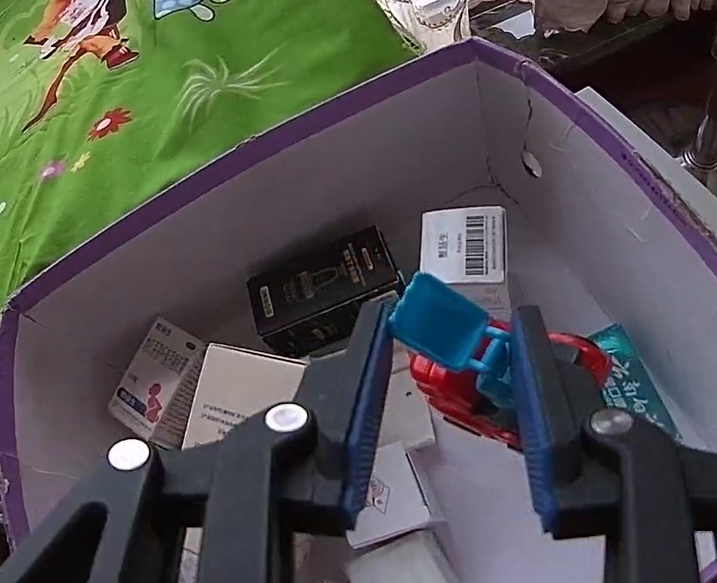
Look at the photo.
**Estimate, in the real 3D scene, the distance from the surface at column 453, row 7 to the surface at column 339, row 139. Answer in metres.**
approx 0.675 metres

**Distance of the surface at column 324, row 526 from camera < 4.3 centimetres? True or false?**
False

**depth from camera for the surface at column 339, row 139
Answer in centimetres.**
Somewhere near 25.5 centimetres.

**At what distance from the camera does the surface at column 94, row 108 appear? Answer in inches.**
Looks like 12.8 inches.

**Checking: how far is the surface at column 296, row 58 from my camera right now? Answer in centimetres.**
It's about 27.3 centimetres away.

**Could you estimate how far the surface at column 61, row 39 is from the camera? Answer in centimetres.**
I'd say 42.7 centimetres.

